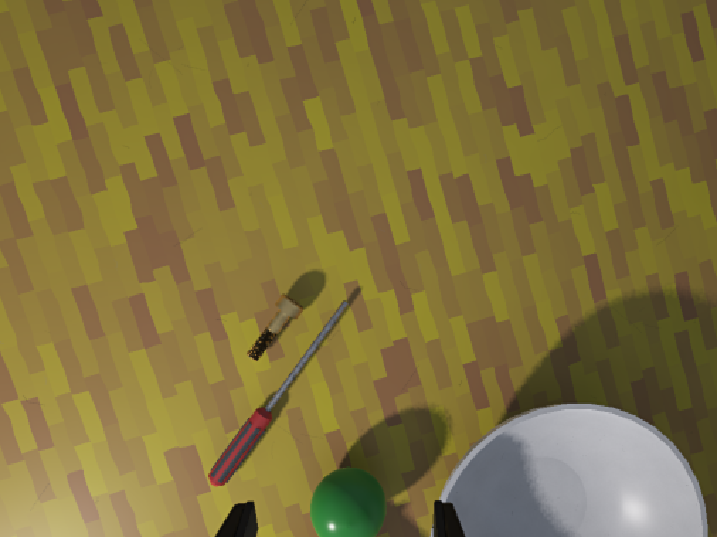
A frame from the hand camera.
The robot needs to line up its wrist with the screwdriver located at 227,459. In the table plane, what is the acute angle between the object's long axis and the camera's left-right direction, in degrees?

About 54 degrees

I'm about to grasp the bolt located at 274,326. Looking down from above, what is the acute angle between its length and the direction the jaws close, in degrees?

About 54 degrees

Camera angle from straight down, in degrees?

About 1 degree

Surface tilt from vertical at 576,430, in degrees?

About 47 degrees

